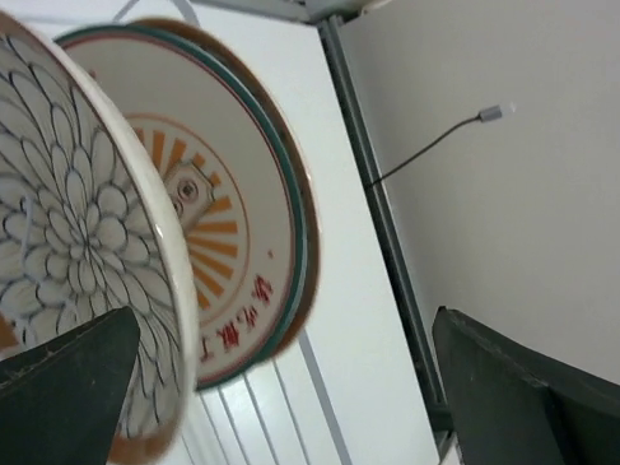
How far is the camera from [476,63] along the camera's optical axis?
0.83 metres

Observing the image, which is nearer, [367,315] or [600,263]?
[367,315]

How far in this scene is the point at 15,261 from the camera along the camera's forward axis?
0.732 ft

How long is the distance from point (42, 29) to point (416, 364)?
848mm

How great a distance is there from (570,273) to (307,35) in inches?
22.43

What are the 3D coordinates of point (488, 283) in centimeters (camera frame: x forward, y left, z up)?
(90.2, -32.3, -9.3)

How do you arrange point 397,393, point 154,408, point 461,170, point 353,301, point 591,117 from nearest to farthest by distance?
point 154,408 → point 353,301 → point 397,393 → point 591,117 → point 461,170

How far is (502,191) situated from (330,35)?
418mm

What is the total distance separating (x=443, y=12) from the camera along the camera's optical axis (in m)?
0.84

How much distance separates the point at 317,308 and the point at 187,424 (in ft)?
0.74

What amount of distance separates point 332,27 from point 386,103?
0.17 m

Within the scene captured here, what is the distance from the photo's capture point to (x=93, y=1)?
0.41 metres

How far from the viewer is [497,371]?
98mm

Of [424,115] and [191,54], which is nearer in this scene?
[191,54]

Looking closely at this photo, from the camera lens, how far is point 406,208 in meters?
0.95

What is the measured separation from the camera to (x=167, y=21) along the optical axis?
23.4cm

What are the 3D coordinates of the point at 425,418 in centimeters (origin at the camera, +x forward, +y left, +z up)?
(77.3, -18.3, -29.3)

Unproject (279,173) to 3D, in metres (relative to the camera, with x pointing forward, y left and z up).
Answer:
(0.230, 0.014, 0.027)

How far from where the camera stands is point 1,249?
22.5 centimetres

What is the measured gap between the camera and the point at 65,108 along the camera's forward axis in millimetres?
171

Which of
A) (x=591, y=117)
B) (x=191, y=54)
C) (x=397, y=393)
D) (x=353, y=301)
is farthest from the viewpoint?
(x=591, y=117)

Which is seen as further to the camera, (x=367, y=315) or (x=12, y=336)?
(x=367, y=315)

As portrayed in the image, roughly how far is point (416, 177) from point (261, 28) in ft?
1.42
